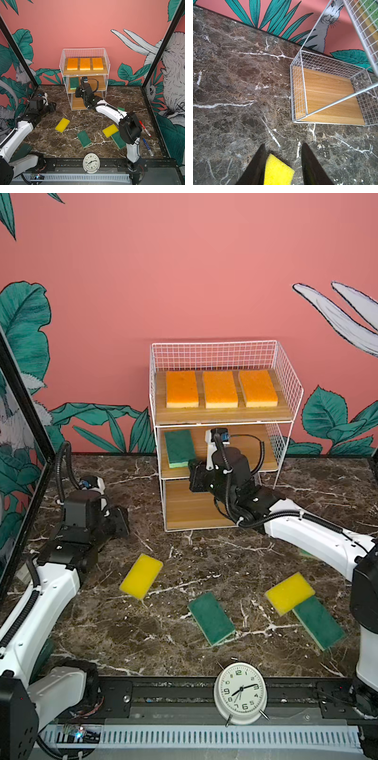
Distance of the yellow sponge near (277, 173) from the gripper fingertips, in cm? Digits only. 18.7
